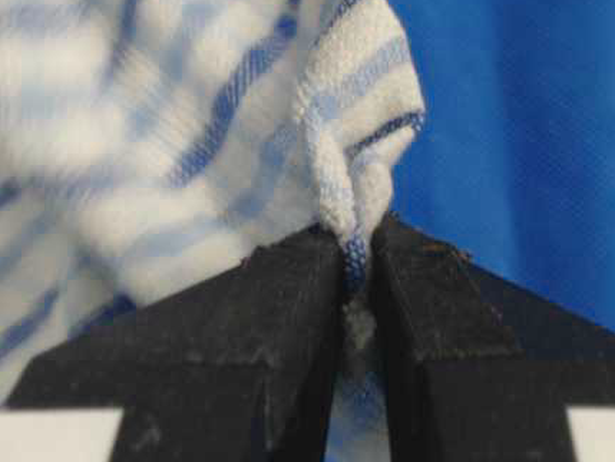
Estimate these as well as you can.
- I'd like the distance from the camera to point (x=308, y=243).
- About 127 mm
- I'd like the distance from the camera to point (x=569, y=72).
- About 221 mm
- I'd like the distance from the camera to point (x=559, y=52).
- About 221 mm
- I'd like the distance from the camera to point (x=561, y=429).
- About 74 mm
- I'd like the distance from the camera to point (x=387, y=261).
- About 121 mm
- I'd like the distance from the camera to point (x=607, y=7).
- About 223 mm
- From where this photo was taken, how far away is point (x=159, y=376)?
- About 87 mm
